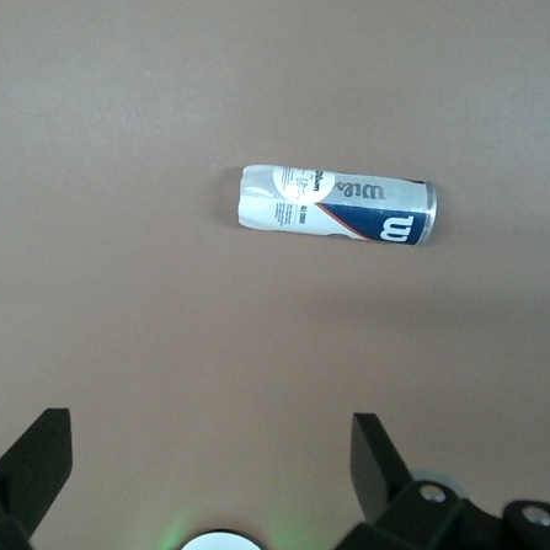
The length of the can is what?
a. 67.5 inches
b. 16.9 inches
c. 33.8 inches
d. 8.4 inches
Answer:
d
What's the minimum gripper opening that fits around the can?
a. 2.8 inches
b. 5.6 inches
Answer:
a
